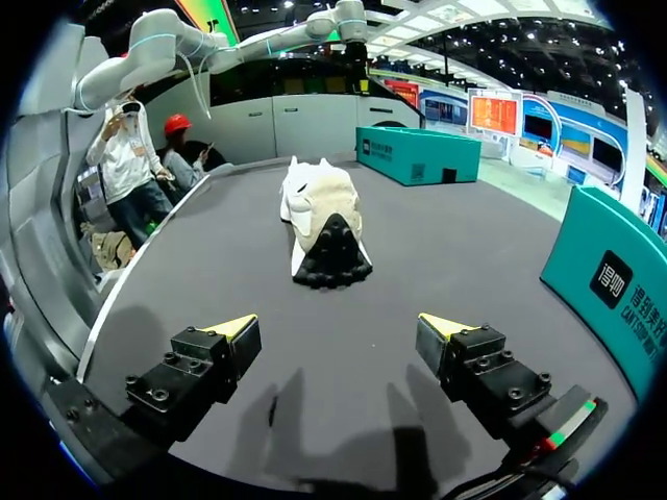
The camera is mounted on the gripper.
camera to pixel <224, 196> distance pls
Somewhere near 0.55 m.
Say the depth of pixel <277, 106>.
The depth is 2.17 m.
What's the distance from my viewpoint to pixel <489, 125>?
4.46 m.
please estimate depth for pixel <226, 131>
Its depth is about 2.10 m.
